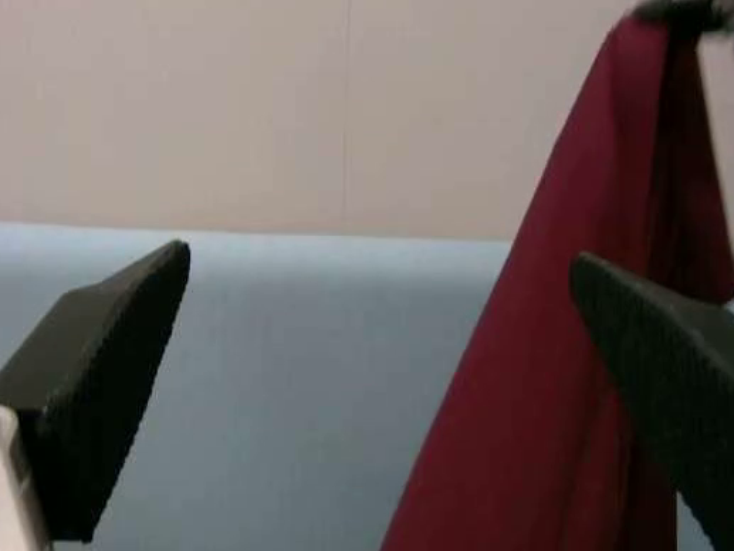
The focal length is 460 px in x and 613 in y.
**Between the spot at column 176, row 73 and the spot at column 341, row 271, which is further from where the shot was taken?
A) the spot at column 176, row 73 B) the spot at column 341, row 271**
A

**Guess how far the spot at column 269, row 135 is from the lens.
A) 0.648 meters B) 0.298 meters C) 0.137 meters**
A

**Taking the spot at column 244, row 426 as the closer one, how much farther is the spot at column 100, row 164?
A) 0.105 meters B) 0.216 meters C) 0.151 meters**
C

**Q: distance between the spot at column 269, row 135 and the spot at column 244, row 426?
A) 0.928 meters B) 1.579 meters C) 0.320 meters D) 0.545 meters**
C

